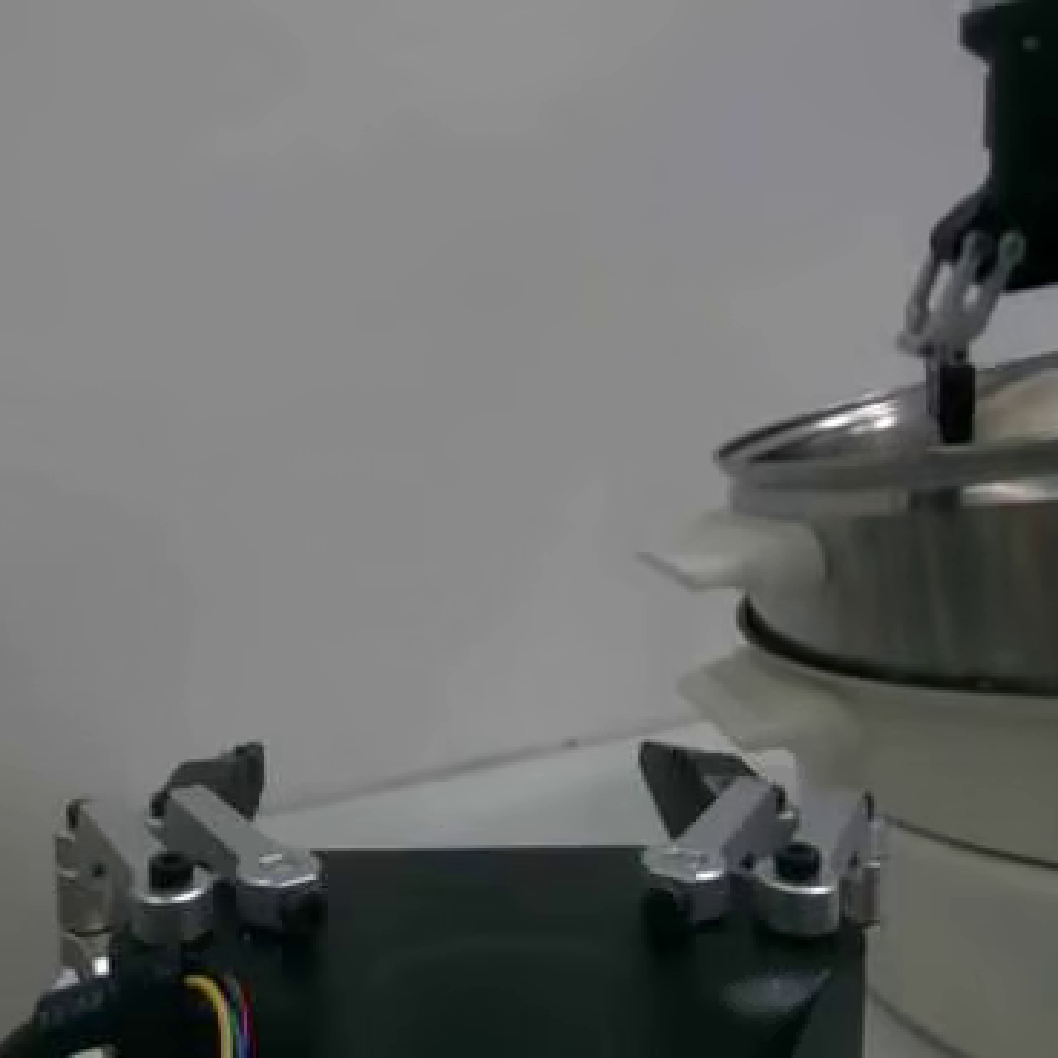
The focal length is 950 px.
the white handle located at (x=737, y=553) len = 0.065 m.
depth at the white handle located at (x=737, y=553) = 0.322 m.
